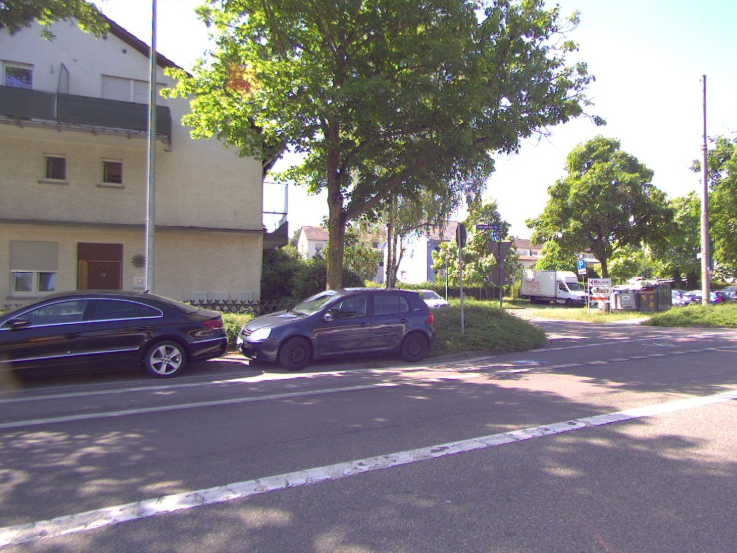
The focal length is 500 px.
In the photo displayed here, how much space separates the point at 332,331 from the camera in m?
9.67

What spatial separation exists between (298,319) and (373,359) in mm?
1849

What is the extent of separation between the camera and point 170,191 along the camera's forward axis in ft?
58.4

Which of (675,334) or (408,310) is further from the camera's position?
(675,334)

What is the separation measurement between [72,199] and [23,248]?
206cm

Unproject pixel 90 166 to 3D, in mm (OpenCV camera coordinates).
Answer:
(-9109, -3475, 17069)

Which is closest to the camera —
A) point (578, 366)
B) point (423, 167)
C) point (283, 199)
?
point (578, 366)

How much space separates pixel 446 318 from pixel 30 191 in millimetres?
13675

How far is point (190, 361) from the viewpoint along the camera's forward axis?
9.52m

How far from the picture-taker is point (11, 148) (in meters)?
16.4

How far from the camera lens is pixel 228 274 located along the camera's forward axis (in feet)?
60.4

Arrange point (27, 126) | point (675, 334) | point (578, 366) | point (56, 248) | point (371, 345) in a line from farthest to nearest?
1. point (56, 248)
2. point (27, 126)
3. point (675, 334)
4. point (371, 345)
5. point (578, 366)

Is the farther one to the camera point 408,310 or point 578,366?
point 408,310

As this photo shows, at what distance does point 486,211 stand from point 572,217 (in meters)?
18.4

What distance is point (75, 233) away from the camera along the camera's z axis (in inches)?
667

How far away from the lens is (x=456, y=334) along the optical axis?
38.9 ft

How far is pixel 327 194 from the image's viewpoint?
13.1 metres

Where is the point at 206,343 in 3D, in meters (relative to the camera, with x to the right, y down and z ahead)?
(-2.82, 1.13, 8.98)

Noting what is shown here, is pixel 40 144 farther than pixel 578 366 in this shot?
Yes

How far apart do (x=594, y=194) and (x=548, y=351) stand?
60.1 ft

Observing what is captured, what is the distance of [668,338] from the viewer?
13350 millimetres

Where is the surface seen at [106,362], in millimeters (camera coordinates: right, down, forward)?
(-4085, 1301, 8131)

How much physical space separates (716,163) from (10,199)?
92.6 feet
